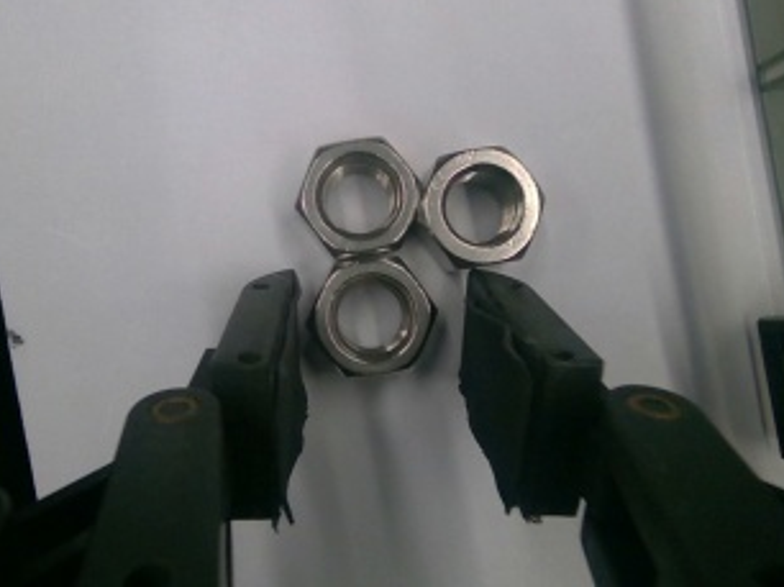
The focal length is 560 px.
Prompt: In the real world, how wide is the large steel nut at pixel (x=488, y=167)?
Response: approx. 0.9 inches

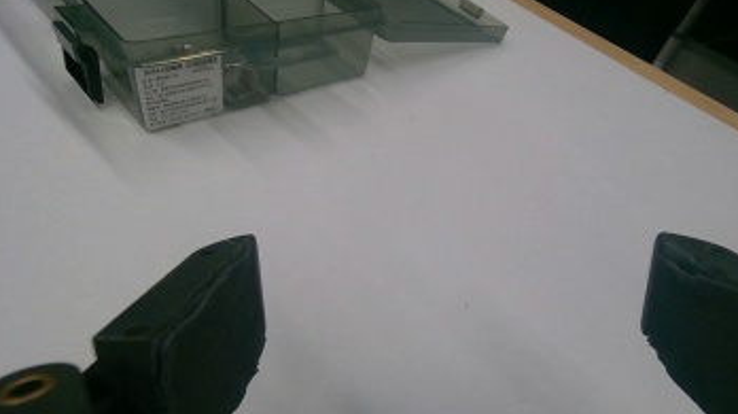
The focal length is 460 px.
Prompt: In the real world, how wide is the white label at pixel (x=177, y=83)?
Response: approx. 1.3 inches

